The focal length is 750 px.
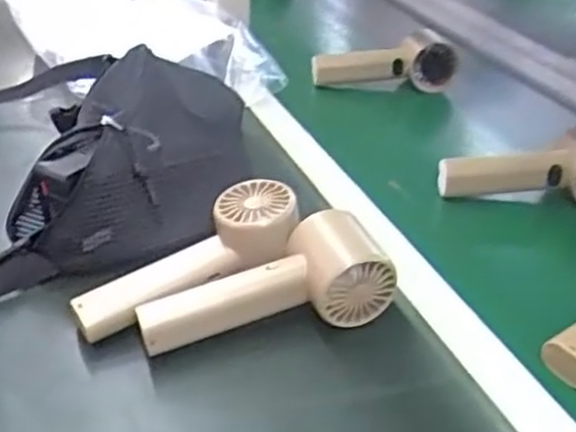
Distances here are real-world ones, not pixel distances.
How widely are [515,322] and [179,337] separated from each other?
30.3 cm

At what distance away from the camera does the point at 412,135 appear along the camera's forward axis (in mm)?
832

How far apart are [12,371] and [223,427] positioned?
0.14 metres

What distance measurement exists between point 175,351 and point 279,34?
727 millimetres

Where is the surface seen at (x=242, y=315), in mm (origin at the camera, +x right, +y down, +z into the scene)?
(-28, 61, 459)

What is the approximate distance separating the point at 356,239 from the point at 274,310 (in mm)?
69

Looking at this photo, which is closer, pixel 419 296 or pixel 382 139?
pixel 419 296

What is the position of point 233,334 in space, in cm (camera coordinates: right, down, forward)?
(-3.5, 7.5, 47.6)

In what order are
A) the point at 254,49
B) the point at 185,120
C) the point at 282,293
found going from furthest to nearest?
the point at 254,49 > the point at 185,120 > the point at 282,293

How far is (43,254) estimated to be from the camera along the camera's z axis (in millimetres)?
525

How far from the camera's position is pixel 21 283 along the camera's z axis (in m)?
0.52

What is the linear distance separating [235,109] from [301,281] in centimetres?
24.5

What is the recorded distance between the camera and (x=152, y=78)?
656 mm

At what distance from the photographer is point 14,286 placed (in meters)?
0.52

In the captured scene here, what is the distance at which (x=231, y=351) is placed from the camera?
46.8 cm

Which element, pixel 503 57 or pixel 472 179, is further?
pixel 503 57

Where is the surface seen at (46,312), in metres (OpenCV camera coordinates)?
(-0.162, 0.065, 0.506)

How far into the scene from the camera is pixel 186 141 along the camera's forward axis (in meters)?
0.57

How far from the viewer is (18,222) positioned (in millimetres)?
528

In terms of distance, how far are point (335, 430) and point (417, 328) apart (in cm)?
10.0

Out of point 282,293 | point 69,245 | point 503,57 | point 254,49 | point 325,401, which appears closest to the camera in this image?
point 325,401

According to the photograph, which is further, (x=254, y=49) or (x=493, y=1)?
(x=493, y=1)

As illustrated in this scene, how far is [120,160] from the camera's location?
1.717 feet
